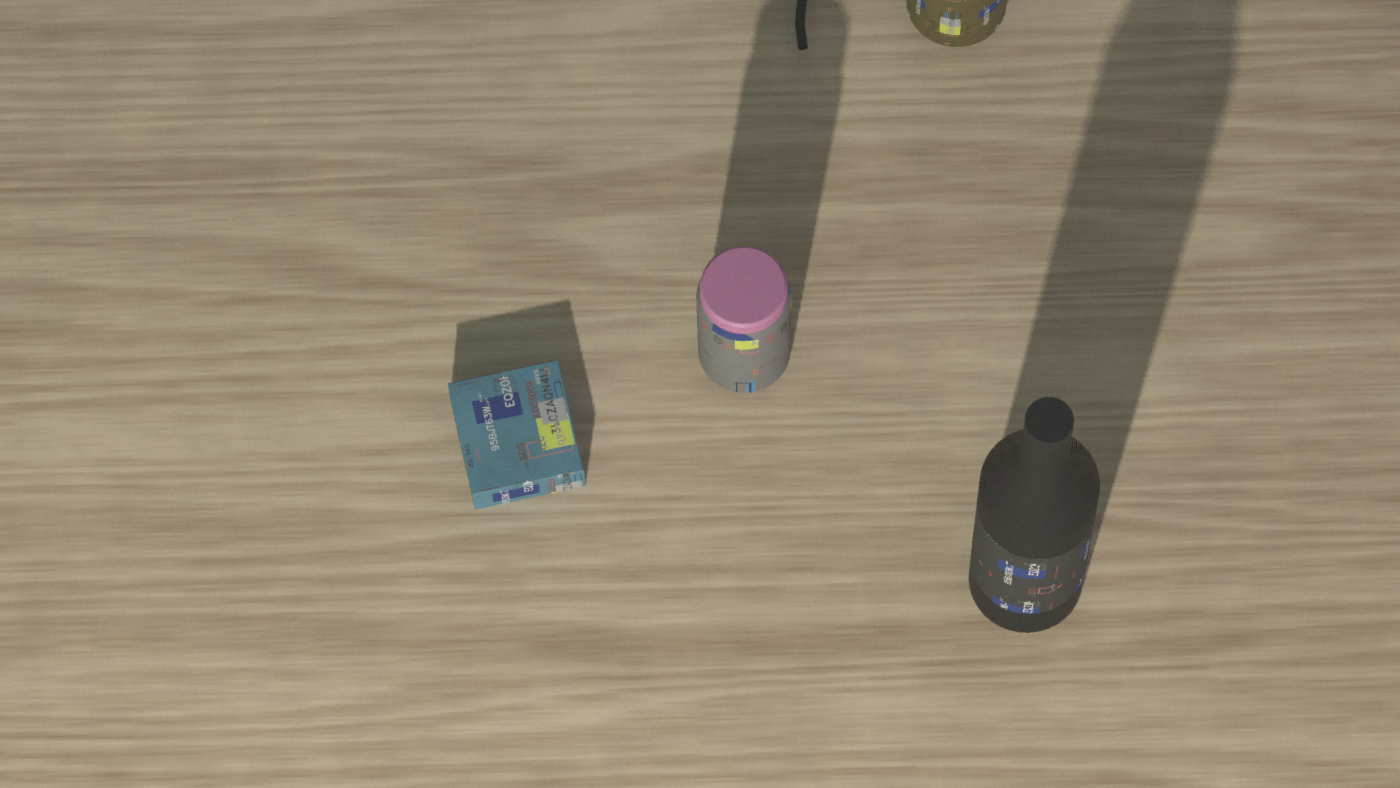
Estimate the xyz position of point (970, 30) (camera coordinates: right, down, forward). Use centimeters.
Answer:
(18.6, -24.9, 346.6)

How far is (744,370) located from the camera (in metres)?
3.361

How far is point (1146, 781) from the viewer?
10.848 feet

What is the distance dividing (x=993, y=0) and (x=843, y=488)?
35.1 centimetres

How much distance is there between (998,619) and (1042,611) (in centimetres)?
4.1

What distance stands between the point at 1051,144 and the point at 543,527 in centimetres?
44.3

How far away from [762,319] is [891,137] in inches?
9.29

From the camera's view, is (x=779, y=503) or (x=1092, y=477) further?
(x=779, y=503)

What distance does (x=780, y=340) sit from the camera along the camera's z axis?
3.341m

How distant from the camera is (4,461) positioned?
339.6 cm

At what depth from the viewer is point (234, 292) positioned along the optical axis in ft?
11.276

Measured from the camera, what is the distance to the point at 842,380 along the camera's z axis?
3409mm

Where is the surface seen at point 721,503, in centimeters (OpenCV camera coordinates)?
(1.4, 7.3, 337.9)

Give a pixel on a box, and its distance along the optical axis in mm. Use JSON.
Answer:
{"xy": [516, 434], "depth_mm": 3365}

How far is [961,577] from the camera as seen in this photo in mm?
3358

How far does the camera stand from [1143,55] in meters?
3.491

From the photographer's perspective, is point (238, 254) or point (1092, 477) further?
point (238, 254)
